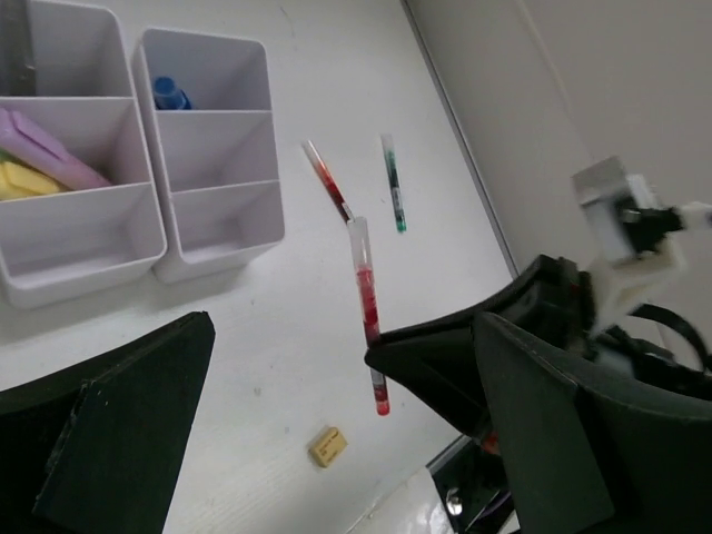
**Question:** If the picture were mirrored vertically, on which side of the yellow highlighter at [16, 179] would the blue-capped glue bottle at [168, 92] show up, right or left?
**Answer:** right

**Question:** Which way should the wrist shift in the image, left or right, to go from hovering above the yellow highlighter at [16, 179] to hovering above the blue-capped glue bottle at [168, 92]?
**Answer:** right

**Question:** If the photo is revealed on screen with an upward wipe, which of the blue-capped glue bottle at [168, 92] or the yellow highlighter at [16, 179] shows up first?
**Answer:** the yellow highlighter

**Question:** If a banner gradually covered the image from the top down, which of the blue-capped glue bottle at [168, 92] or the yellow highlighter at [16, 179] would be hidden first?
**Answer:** the blue-capped glue bottle

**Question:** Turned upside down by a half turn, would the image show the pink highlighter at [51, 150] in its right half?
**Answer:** yes

